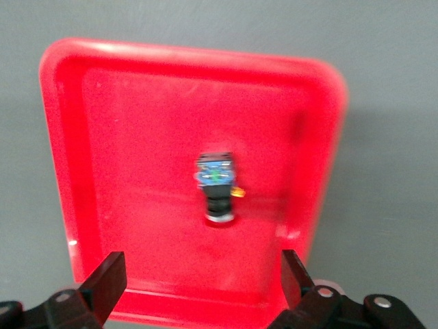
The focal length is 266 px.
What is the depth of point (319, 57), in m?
0.236
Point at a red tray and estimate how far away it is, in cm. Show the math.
Pixel: (103, 136)
Endpoints: (56, 177), (320, 200)
Size in the image = sqrt((320 - 56)^2 + (200 - 177)^2) = 265 px
Physical size: about 27.2 cm
Distance from the camera = focal length * physical size / size in the image = 266 * 27.2 / 265 = 27.3 cm
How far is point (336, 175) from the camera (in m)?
0.278
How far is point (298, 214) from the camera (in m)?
0.282
